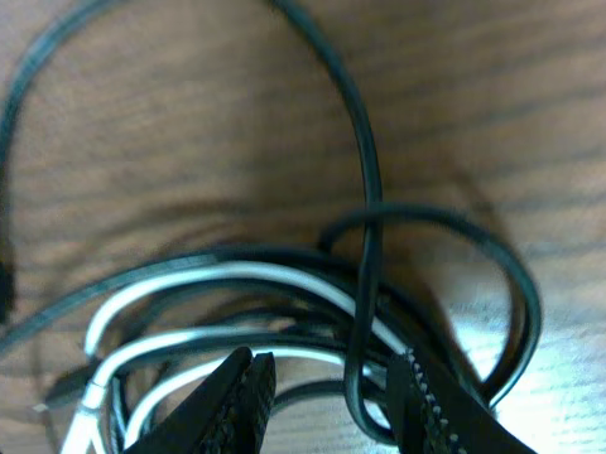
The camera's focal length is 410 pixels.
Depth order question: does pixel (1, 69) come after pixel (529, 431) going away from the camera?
yep

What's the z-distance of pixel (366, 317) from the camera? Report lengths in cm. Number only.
11

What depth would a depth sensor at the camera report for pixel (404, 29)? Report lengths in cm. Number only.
11

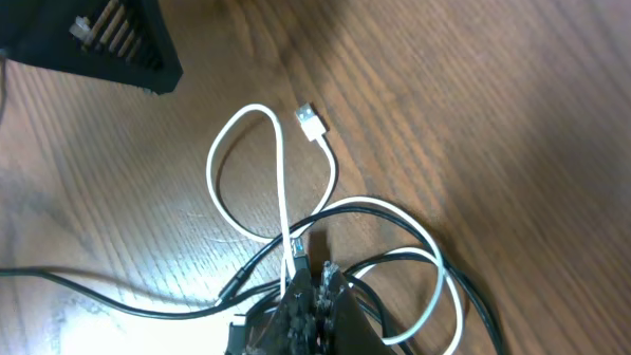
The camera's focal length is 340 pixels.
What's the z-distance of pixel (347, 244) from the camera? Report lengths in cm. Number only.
24

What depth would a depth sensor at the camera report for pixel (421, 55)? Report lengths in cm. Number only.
26

